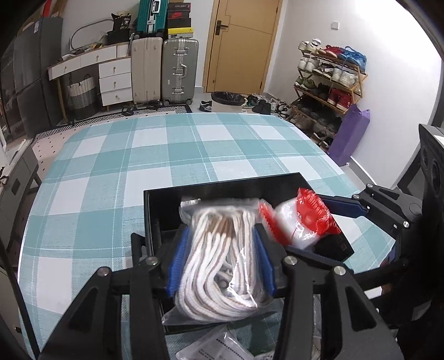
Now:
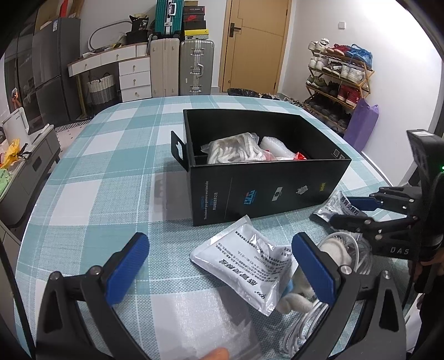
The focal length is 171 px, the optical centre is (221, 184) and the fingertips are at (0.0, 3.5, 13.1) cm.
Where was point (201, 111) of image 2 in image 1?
[170, 190]
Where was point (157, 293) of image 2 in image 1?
out of view
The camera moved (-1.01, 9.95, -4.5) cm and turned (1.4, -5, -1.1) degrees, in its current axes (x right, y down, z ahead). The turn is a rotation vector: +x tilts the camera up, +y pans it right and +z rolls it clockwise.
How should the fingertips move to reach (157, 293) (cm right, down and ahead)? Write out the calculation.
Match in image 1: out of view, so can't triangulate
Depth ≈ 11.1 cm
Right of the camera ≈ -5.2 cm
Down from the camera ≈ 8.9 cm
Offset = (right, down, depth) − fingertips = (-5.2, 8.9, 11.1) − (0.0, 3.5, 13.1) = (-5.2, 5.4, -2.0) cm
Would the fingertips close on that exact spot? no
